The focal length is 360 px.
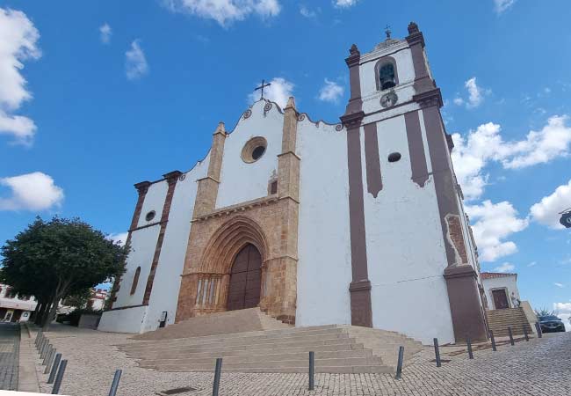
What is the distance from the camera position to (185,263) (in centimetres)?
1820

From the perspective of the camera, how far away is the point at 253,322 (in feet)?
43.1

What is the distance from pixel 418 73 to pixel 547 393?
15693mm

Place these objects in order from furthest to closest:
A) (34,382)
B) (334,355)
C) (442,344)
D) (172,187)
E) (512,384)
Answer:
(172,187)
(442,344)
(334,355)
(34,382)
(512,384)

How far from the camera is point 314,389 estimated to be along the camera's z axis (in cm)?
626

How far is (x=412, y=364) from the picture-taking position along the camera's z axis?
8211mm

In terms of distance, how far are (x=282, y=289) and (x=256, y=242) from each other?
3.43 m

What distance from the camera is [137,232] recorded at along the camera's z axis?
905 inches

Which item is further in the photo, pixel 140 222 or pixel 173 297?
pixel 140 222

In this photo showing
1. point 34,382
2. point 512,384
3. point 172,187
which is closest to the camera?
point 512,384

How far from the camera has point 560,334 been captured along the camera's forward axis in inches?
500

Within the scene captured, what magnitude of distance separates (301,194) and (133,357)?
992 centimetres

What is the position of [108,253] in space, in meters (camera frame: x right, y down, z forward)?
(-9.26, 2.92, 18.89)

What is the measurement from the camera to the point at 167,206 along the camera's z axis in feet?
73.6

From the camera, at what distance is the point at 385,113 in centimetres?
1739

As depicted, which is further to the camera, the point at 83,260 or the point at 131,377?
the point at 83,260

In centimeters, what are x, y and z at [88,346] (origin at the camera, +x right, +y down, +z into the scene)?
(-711, 534, 1302)

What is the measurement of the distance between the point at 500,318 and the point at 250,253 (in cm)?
1130

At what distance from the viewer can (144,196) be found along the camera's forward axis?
24.5 meters

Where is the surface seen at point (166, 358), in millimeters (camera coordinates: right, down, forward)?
(-3553, 4785, 10781)

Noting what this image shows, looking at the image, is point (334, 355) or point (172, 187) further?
point (172, 187)

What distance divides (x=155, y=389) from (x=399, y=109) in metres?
15.0

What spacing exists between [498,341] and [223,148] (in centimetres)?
1671
